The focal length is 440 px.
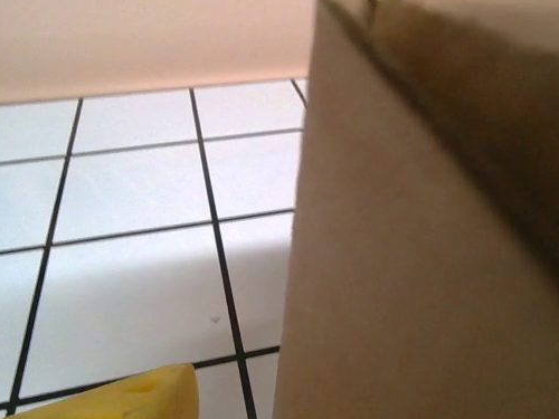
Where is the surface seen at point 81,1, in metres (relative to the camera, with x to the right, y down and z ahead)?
(-0.177, -0.185, 0.406)

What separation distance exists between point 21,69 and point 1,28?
3.8cm

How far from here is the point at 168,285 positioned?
243mm

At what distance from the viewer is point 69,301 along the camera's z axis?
0.23 m

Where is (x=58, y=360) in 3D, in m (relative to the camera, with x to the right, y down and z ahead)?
(-0.104, 0.071, 0.208)

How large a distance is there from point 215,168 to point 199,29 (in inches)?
7.31

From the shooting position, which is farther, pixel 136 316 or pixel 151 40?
pixel 151 40

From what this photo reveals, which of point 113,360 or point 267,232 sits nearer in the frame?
point 113,360

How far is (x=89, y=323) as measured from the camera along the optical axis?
224 millimetres

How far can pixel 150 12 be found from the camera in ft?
1.39

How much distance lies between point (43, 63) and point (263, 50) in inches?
8.34

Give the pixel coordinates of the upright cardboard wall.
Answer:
[467, 291]

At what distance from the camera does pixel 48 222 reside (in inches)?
11.17

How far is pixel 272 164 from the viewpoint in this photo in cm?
33.3

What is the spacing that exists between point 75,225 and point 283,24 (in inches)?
11.56

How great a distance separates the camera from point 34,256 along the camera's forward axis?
0.26m

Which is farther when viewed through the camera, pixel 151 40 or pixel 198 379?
pixel 151 40

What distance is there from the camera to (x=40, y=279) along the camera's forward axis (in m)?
0.25
